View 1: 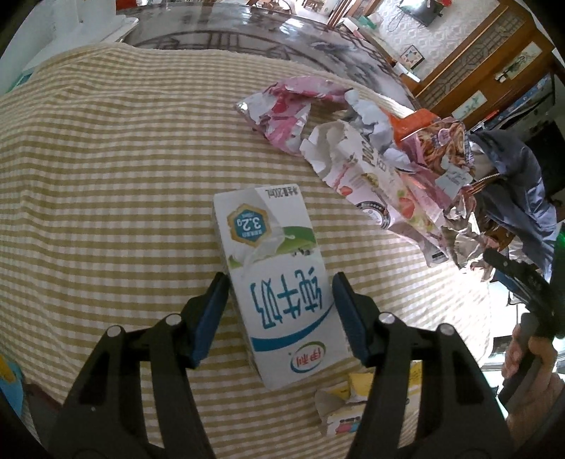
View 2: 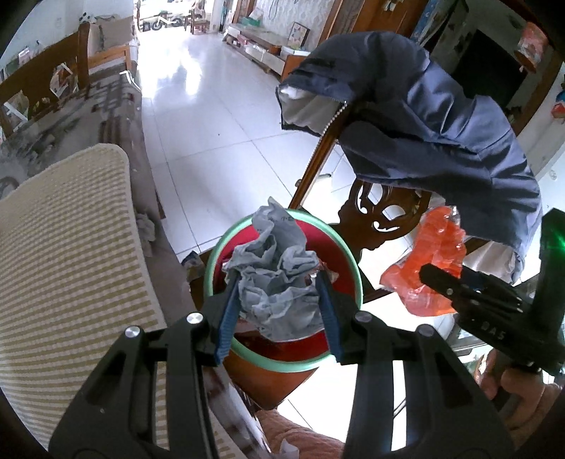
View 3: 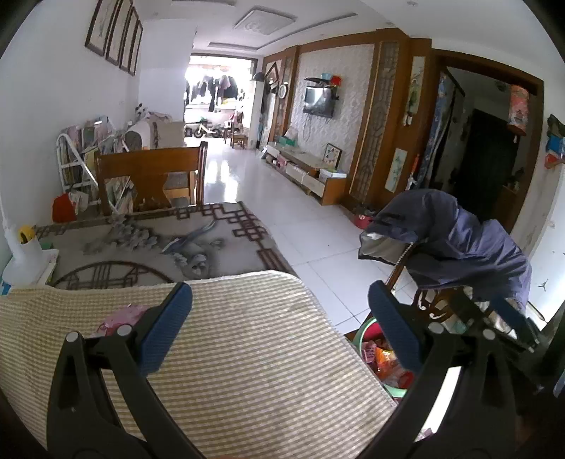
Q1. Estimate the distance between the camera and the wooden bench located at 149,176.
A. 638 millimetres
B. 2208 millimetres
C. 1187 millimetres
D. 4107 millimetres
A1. A

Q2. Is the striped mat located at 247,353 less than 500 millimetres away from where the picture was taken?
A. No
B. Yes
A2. B

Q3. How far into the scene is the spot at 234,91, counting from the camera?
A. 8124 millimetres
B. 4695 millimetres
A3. B

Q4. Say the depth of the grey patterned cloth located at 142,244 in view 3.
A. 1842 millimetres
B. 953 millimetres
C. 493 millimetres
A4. C

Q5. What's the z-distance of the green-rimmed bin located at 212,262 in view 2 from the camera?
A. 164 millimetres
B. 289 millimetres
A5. B

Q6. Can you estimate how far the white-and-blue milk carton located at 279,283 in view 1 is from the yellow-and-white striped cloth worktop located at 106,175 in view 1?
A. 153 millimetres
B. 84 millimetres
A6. A

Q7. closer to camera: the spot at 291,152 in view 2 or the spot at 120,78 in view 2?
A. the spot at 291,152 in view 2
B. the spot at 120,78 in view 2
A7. B

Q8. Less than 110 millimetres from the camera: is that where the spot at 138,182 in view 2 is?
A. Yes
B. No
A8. B

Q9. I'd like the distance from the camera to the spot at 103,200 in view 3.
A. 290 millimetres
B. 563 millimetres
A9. B

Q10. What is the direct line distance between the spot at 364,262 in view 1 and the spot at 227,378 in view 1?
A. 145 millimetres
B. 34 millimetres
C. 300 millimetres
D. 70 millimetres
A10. A

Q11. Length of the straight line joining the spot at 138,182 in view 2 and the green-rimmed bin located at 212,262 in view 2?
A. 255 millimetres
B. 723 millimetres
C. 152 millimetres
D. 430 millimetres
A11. C

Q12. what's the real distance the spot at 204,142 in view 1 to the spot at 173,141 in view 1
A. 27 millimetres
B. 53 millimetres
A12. A

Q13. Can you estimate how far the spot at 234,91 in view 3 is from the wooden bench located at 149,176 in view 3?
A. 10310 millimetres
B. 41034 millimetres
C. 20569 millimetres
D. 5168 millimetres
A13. D

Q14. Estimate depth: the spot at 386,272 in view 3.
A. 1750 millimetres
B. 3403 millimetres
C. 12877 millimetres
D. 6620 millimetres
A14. A

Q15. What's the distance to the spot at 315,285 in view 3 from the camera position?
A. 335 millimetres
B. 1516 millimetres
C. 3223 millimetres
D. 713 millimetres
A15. B

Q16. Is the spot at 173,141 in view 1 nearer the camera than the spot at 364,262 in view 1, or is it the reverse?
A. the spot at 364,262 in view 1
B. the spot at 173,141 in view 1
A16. B

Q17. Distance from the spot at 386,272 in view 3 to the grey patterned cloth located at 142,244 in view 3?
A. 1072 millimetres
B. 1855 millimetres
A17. B

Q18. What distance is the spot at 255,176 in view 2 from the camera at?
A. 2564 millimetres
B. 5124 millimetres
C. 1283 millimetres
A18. C

